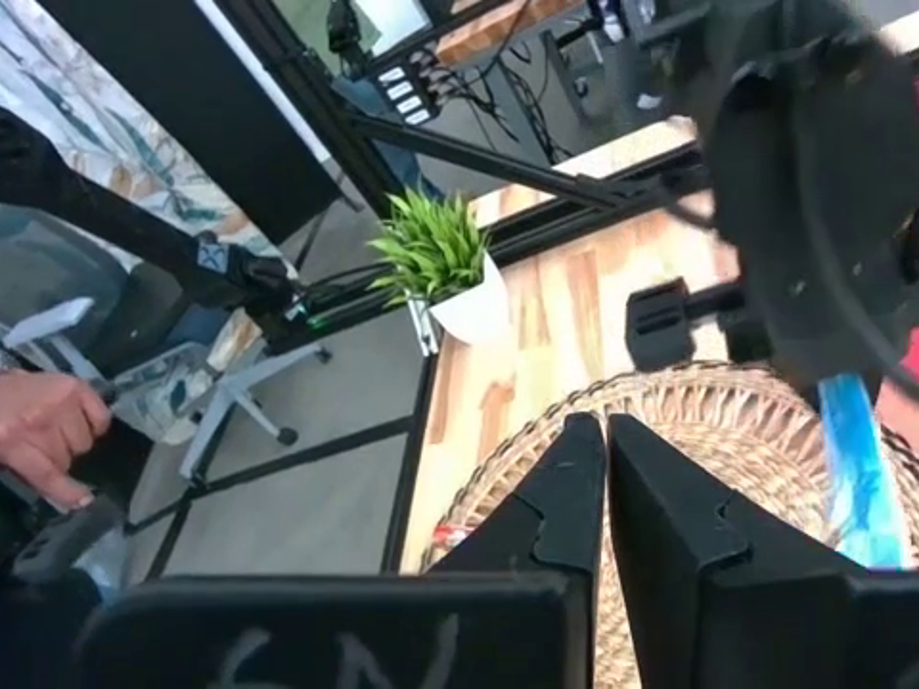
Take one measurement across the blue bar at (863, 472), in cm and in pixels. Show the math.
Real size ≈ 2.7 cm
Endpoints: (832, 480), (890, 466)
Size in pixels = √((890 - 832)² + (480 - 466)²) = 60 px
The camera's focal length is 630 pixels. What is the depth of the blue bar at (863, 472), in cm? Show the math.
Depth = focal length × real size / size in pixels = 630 × 2.7 / 60 = 28.4 cm
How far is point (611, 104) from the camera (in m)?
2.54
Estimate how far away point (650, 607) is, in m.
0.08
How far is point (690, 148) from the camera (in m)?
0.70
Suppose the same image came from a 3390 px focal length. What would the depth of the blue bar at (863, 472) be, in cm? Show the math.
Depth = focal length × real size / size in pixels = 3390 × 2.7 / 60 = 152.6 cm
